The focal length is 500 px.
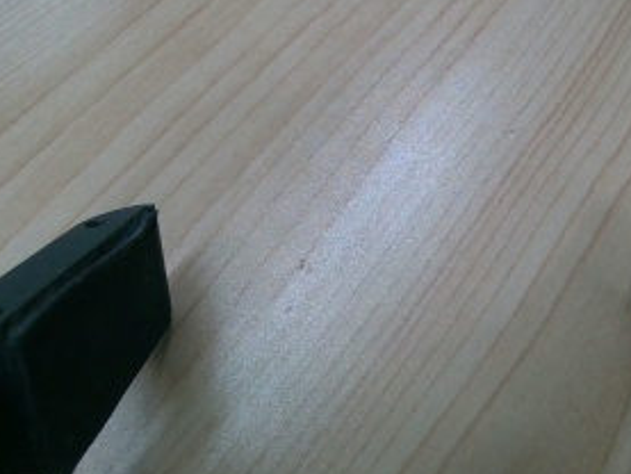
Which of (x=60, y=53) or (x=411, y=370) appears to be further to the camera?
(x=60, y=53)

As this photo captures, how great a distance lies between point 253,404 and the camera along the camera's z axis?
3.73 inches

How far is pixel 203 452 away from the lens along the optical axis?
9.3 cm

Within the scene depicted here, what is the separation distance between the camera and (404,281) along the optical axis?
101mm

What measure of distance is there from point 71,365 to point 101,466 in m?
0.04

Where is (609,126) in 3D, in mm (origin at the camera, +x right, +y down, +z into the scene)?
(70, -26, 109)

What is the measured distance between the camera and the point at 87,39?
0.435 feet

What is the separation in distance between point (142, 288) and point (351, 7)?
0.09 m

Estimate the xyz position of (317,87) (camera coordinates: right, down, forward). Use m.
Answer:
(0.001, -0.036, 0.121)

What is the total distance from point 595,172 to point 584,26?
0.145ft

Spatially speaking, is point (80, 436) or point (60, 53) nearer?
point (80, 436)

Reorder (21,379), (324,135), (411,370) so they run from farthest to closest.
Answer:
1. (324,135)
2. (411,370)
3. (21,379)

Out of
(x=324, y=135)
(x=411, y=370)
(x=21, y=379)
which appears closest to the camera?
(x=21, y=379)

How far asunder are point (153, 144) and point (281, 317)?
51 millimetres

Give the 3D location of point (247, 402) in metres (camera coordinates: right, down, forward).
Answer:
(-0.012, 0.031, 0.095)

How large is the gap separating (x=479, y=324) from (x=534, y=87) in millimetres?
61

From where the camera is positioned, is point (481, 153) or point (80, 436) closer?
point (80, 436)

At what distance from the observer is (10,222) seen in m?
0.11

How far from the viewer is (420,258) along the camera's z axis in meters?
0.10

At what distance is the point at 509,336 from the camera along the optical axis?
94 mm

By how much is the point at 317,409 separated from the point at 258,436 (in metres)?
0.01

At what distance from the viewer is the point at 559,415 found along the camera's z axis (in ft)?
0.29

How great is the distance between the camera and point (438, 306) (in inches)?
3.86
